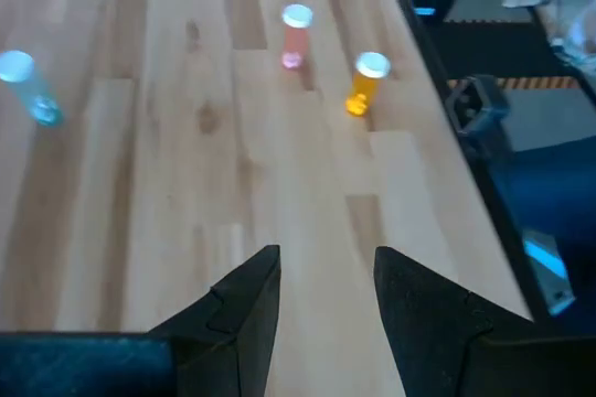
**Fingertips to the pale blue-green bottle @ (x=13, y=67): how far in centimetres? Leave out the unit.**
31

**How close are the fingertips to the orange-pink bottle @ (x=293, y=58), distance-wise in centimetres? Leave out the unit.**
32

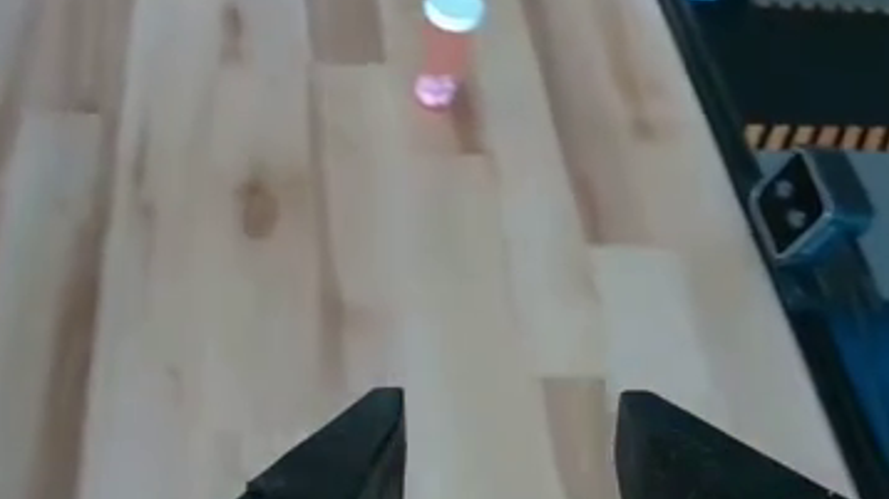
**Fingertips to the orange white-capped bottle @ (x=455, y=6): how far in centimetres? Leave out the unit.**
31

